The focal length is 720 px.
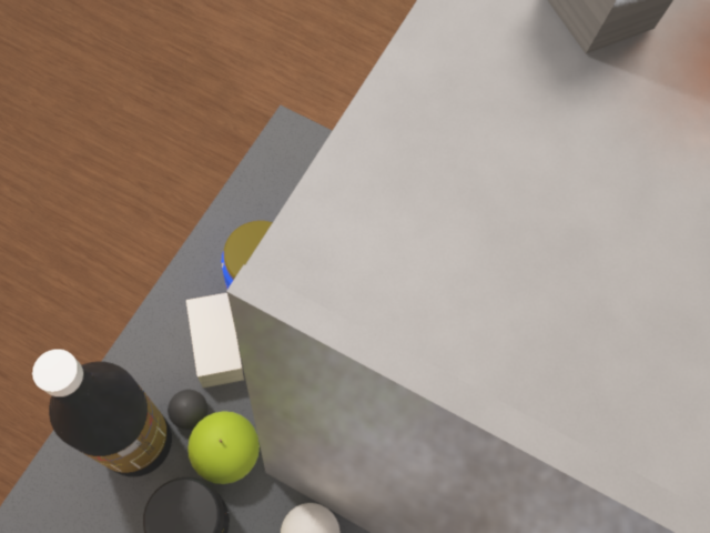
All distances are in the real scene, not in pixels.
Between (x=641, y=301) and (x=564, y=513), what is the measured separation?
9.6 centimetres

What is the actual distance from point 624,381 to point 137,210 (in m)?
1.59

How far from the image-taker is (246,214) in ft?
2.95

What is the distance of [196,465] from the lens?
0.73 m

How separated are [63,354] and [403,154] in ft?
1.07

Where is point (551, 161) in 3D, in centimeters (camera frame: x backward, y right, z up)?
(-31.1, 8.4, 4.5)

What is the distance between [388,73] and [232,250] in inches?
18.75

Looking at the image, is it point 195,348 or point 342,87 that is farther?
point 342,87

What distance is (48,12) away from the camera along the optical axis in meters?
1.93

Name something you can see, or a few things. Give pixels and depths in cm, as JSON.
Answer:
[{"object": "bottle", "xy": [103, 413], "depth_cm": 57.5}, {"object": "block", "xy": [214, 341], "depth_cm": 77.9}, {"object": "ball", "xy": [188, 409], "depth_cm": 75.9}]

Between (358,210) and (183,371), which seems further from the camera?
(183,371)

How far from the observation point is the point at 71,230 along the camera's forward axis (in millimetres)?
1691

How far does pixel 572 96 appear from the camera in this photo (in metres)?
0.33

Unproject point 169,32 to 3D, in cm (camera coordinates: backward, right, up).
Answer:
(-193.5, -50.0, 62.8)

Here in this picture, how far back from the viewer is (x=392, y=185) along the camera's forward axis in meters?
0.30

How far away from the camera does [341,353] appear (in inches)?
10.63

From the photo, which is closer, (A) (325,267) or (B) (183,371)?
(A) (325,267)

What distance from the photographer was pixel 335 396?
33.2 centimetres
